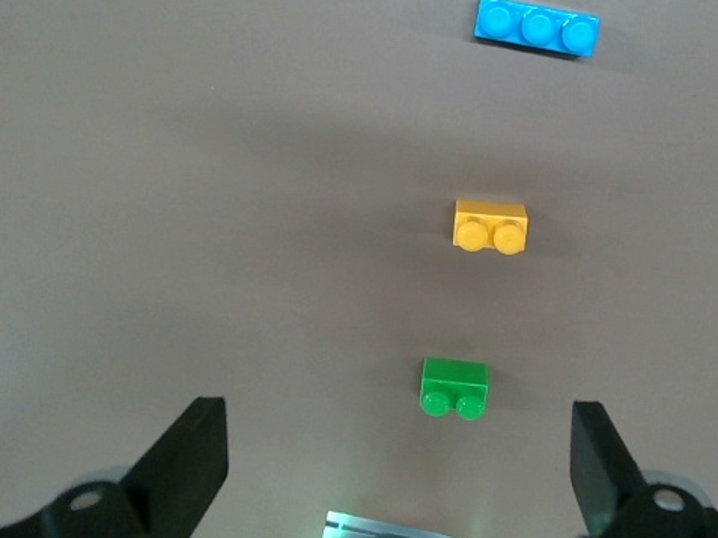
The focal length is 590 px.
Query: Locate the blue three-stud brick and estimate the distance from the camera (cm).
Result: column 538, row 26, 44.3 centimetres
Query: Where in the image can you see a yellow block?
Result: column 489, row 228
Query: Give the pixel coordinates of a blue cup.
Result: not in frame
